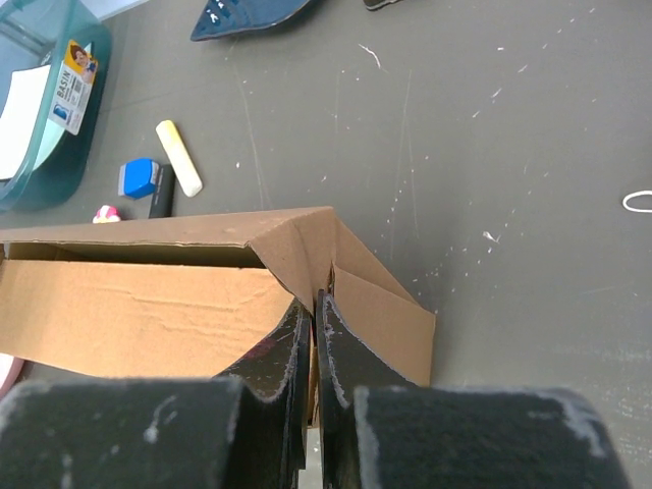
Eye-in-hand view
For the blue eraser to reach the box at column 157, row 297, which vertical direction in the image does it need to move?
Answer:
Down.
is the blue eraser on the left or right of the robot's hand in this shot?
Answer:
Left.
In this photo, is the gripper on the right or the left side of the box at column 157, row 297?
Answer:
Right.
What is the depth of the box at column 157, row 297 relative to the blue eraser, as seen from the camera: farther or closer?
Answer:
Closer.
